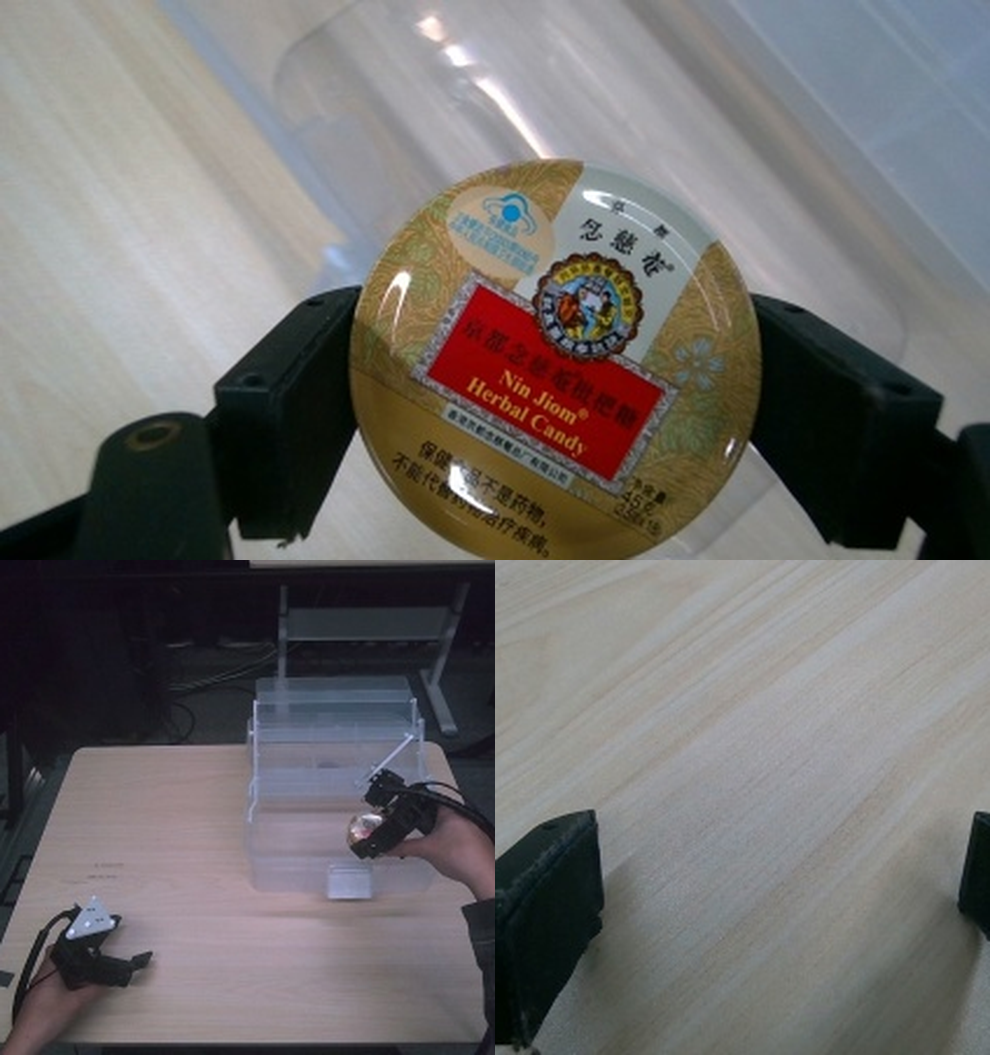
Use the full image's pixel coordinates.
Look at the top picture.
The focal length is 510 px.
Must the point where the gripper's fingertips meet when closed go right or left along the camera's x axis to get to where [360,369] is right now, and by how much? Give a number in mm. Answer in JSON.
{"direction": "left", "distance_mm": 28}

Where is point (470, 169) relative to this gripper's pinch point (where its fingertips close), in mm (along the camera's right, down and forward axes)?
(-20, -59, 131)

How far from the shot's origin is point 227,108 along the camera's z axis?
24.2 centimetres

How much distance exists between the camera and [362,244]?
23.8 cm

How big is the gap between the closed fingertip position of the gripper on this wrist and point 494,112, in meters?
0.161

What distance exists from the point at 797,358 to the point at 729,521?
0.645 feet

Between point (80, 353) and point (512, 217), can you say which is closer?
point (512, 217)

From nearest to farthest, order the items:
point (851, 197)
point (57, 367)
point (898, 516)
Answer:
1. point (898, 516)
2. point (57, 367)
3. point (851, 197)

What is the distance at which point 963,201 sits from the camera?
25.3 centimetres

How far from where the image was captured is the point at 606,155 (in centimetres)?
24.7

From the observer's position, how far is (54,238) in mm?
231

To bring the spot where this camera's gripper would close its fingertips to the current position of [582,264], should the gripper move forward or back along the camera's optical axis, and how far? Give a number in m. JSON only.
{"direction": "back", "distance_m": 0.039}

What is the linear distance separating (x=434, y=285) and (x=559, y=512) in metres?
0.037

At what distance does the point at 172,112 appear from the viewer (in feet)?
0.789

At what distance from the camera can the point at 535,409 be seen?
0.241 feet

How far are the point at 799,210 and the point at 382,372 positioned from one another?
246mm

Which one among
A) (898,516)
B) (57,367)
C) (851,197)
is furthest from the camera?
(851,197)

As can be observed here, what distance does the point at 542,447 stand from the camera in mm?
74

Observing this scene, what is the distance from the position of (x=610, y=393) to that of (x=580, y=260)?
2.0 cm

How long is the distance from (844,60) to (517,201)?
0.273m

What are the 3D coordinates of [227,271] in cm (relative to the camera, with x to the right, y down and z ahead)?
(-12.3, -0.4, 23.3)

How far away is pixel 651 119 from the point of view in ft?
0.818

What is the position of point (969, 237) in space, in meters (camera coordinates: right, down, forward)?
(0.237, -0.021, 0.251)

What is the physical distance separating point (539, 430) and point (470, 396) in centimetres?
1.1

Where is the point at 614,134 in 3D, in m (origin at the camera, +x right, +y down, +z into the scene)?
(0.059, -0.071, 0.248)

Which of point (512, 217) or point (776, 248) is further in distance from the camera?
point (776, 248)

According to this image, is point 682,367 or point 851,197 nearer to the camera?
point 682,367
